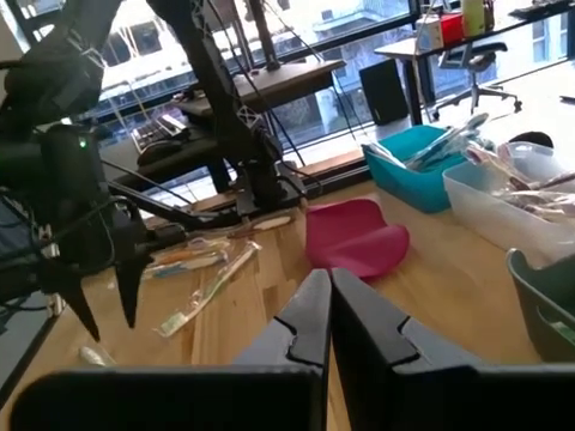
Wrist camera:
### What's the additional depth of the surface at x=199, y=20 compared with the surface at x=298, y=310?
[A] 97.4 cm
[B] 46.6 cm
B

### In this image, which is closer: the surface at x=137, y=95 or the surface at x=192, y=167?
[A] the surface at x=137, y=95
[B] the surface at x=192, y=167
B

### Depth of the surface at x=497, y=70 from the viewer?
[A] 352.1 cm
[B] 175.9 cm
A

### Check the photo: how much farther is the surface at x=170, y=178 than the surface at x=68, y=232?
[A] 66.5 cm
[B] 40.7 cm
A

